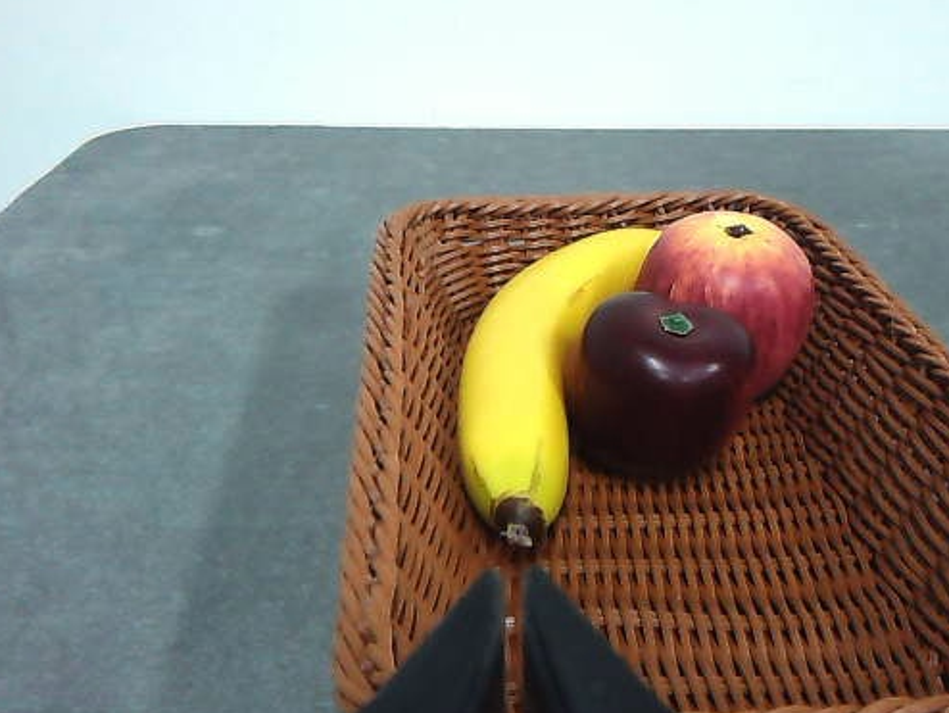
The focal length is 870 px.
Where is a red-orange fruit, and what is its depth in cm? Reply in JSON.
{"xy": [740, 277], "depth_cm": 31.4}
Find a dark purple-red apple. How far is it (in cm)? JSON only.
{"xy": [657, 383], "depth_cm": 27.4}
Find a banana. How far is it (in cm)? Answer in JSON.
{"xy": [529, 375], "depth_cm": 29.5}
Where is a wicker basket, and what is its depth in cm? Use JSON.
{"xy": [846, 560], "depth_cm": 27.8}
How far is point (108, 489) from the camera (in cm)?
31.7
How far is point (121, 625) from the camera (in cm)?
26.4
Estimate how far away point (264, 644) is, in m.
0.259
